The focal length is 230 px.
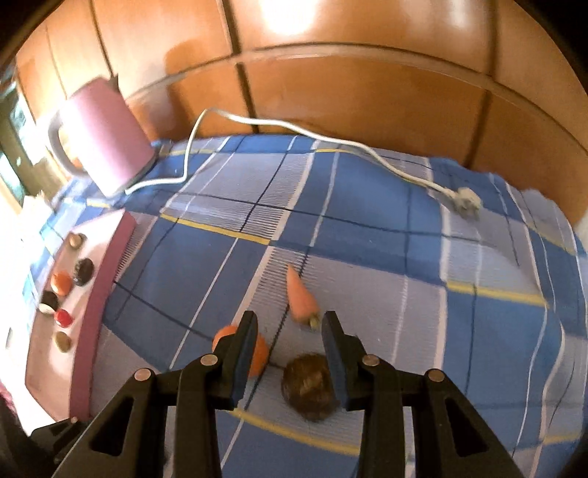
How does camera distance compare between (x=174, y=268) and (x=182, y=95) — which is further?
(x=182, y=95)

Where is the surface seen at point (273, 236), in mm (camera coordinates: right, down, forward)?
(-16, -21, 228)

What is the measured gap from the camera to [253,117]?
1.156ft

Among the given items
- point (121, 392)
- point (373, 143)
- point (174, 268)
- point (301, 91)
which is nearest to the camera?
point (121, 392)

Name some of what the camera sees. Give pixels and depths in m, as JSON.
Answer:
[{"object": "carrot", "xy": [300, 295], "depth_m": 0.174}, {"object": "brown fruit", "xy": [309, 389], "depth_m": 0.123}]

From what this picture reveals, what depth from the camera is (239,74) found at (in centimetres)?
28.3

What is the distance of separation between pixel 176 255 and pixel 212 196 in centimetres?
9.5

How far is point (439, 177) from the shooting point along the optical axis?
0.251m

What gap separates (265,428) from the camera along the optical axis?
128 mm

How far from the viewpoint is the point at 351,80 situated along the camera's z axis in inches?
9.55

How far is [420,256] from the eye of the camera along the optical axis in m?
0.191

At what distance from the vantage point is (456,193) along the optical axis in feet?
0.687

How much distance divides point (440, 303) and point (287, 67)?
367 mm

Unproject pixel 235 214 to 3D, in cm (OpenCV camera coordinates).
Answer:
(-6.2, -4.9, 25.2)

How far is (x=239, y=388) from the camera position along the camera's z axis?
0.225 feet

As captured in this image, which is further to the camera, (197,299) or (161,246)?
(161,246)

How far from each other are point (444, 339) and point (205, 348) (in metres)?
0.200

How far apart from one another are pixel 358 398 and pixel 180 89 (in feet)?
1.708
